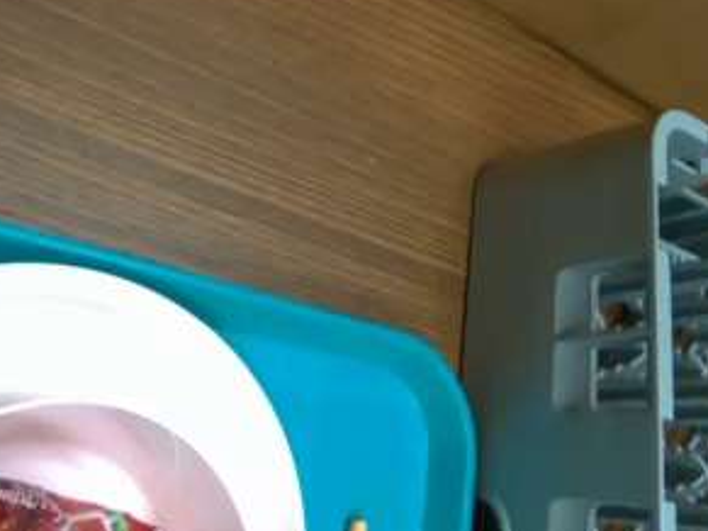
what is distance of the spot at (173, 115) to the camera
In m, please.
0.313
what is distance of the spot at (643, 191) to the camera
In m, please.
0.325
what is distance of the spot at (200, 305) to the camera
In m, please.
0.295
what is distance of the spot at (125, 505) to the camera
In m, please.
0.238
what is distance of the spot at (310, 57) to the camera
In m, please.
0.359
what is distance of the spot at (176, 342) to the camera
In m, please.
0.270
